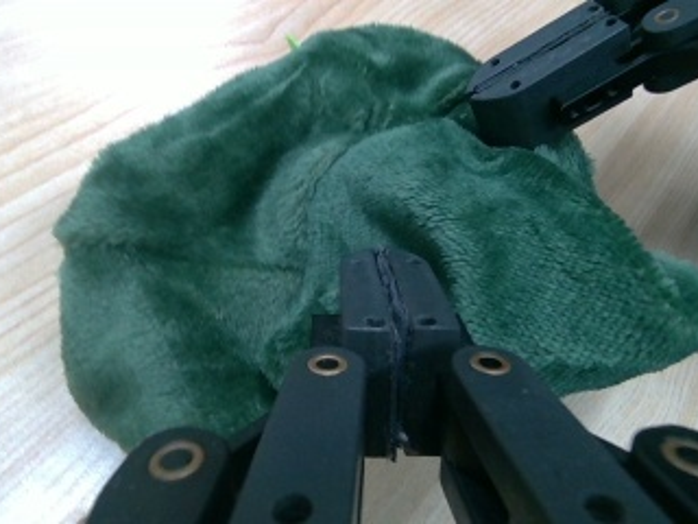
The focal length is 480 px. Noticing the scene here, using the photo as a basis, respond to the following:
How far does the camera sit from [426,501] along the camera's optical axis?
147mm

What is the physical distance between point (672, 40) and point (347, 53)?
88 mm

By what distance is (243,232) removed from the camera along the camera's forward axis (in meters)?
0.122

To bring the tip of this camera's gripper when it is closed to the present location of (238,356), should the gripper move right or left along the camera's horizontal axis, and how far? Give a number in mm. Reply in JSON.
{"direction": "left", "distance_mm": 28}

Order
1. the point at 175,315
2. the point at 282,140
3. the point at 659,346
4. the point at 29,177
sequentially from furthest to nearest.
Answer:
1. the point at 29,177
2. the point at 282,140
3. the point at 175,315
4. the point at 659,346

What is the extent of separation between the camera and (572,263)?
0.098 m

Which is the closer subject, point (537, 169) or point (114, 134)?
point (537, 169)

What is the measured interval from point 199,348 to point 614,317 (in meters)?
0.083

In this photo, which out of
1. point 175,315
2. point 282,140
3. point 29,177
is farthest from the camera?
point 29,177

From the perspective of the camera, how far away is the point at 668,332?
9.2 centimetres

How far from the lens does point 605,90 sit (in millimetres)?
131

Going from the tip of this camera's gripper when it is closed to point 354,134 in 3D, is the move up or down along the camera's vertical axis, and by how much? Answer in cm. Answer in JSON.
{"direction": "up", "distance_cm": 4.7}

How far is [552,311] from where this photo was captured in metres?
0.096

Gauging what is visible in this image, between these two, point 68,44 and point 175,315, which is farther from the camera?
point 68,44

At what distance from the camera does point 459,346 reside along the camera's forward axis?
0.078m

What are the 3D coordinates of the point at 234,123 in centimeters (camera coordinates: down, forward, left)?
(-3.9, 13.1, 3.2)

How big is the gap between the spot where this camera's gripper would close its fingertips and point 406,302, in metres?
0.030

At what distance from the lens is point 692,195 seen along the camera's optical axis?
0.791 ft

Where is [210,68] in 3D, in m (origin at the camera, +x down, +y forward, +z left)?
(-0.090, 0.218, 0.065)

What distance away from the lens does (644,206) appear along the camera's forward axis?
231mm

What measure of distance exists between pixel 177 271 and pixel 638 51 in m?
0.133

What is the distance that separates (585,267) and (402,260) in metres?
0.037

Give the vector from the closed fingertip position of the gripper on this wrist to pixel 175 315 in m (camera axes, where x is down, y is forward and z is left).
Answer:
(0.006, 0.001, 0.048)

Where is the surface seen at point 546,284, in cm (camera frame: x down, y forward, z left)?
(0.5, 9.7, -4.0)

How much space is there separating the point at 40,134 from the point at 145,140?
0.283 ft

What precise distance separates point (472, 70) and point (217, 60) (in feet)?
0.411

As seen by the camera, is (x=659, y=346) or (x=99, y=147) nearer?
(x=659, y=346)
